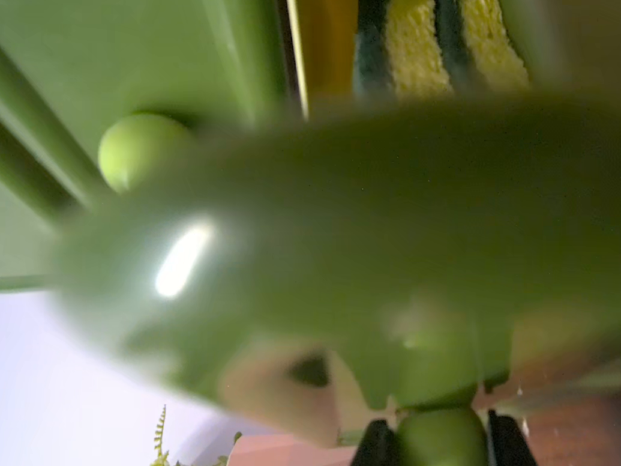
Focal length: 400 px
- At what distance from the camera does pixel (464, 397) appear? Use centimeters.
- 8.1cm
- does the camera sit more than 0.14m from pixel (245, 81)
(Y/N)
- N
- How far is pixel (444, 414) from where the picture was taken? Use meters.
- 0.082m
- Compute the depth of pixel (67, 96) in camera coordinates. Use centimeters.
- 11.0cm
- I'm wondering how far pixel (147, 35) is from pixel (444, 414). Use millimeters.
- 94mm
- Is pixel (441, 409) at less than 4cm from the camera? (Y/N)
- N
